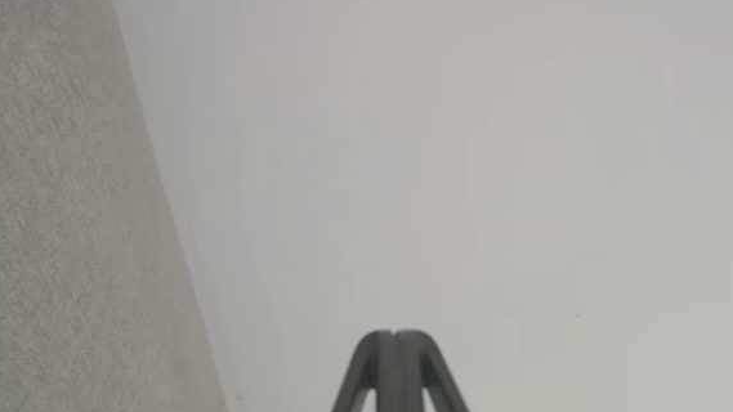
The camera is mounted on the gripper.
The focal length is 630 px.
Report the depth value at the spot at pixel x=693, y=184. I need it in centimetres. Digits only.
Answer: 54.7
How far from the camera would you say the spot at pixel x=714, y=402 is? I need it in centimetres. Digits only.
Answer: 69.6
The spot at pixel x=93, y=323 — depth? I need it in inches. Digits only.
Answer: 11.7
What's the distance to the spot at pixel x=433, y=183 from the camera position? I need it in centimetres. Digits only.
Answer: 58.8
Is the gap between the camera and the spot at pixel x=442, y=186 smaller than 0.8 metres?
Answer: Yes
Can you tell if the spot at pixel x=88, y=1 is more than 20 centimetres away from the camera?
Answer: Yes
